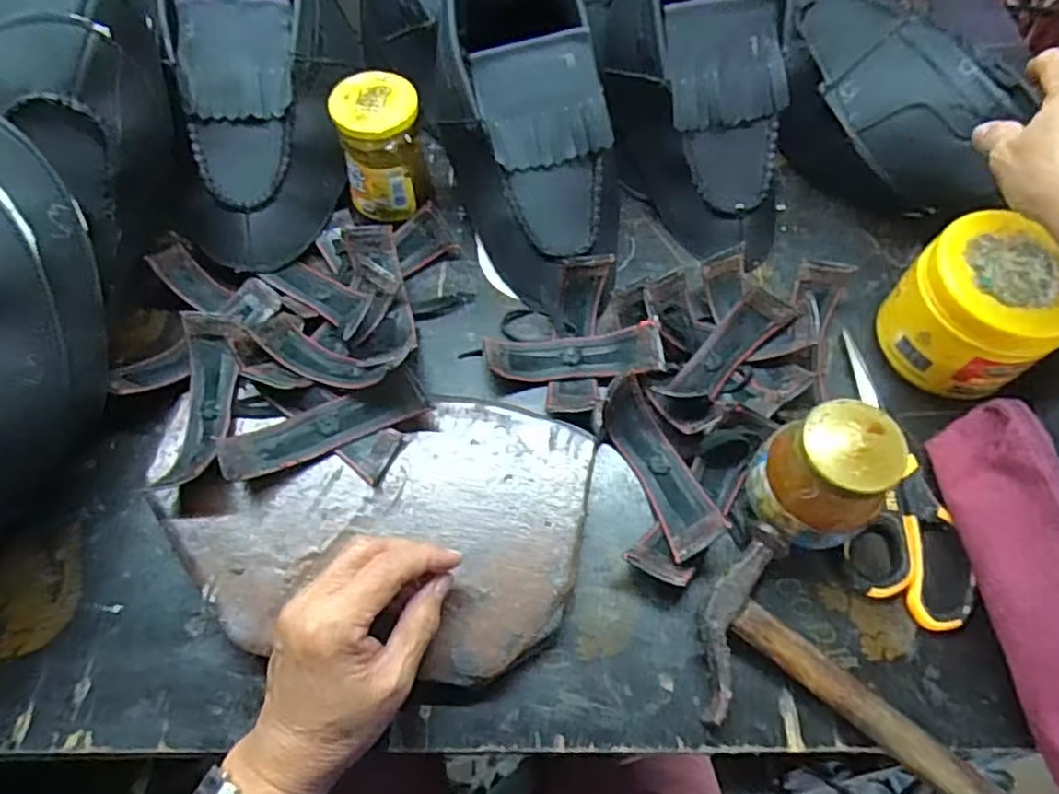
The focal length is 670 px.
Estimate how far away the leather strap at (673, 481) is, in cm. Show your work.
Endpoints: (609, 386), (707, 548)
Actual size ~ 12.2 cm
Size in pixels = sqrt((707 - 609)**2 + (548 - 386)**2) = 189 px
Depth = focal length * actual size / size in pixels = 670 * 12.2 / 189 = 43.2 cm
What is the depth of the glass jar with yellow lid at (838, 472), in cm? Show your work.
Endpoints: (879, 408), (789, 541)
Actual size ~ 9.3 cm
Size in pixels = sqrt((879 - 789)**2 + (541 - 408)**2) = 161 px
Depth = focal length * actual size / size in pixels = 670 * 9.3 / 161 = 38.7 cm
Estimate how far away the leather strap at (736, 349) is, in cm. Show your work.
Endpoints: (678, 398), (778, 298)
Actual size ~ 9.9 cm
Size in pixels = sqrt((778 - 678)**2 + (398 - 298)**2) = 141 px
Depth = focal length * actual size / size in pixels = 670 * 9.9 / 141 = 47.0 cm
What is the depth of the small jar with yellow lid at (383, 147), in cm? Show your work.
Endpoints: (365, 71), (403, 222)
Actual size ~ 11.4 cm
Size in pixels = sqrt((403 - 365)**2 + (222 - 71)**2) = 156 px
Depth = focal length * actual size / size in pixels = 670 * 11.4 / 156 = 49.0 cm
